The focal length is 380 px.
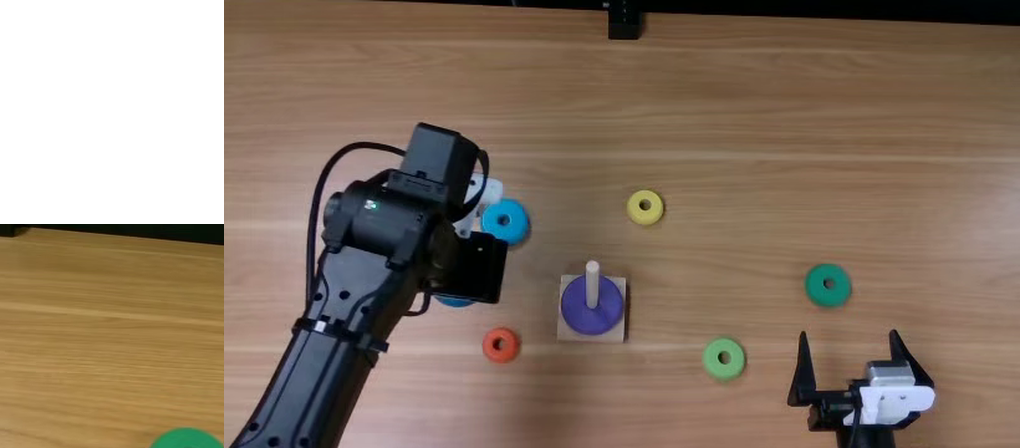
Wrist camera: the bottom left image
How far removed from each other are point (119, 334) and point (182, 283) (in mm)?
141

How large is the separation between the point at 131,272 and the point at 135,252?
0.211 feet

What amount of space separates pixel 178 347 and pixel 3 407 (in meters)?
0.169

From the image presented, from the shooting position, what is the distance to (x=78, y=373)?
13.46 inches

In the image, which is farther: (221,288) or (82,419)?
(221,288)

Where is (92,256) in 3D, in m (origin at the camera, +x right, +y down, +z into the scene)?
(-0.026, -0.112, 0.534)

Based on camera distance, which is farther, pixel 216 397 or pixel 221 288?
pixel 221 288

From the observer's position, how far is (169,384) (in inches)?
13.12

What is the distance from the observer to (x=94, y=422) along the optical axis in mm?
299

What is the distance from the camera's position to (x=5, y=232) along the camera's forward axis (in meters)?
0.577

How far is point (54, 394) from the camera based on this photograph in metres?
0.322

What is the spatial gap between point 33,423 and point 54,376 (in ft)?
0.173

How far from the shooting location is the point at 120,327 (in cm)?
39.9

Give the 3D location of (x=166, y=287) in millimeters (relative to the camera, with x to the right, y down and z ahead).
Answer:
(68, -61, 471)

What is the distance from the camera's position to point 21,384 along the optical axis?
0.331 meters

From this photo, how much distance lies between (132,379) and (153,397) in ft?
0.091

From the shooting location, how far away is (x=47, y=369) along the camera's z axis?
0.346 metres

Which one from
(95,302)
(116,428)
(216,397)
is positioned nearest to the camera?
(116,428)

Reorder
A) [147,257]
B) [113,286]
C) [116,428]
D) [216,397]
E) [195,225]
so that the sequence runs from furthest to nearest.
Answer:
[195,225] > [147,257] > [113,286] > [216,397] > [116,428]

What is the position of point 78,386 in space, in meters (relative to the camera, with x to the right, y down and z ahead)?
(-0.027, 0.042, 0.329)

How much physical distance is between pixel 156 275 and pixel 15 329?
20.1cm

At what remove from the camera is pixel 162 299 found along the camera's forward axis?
0.448 m
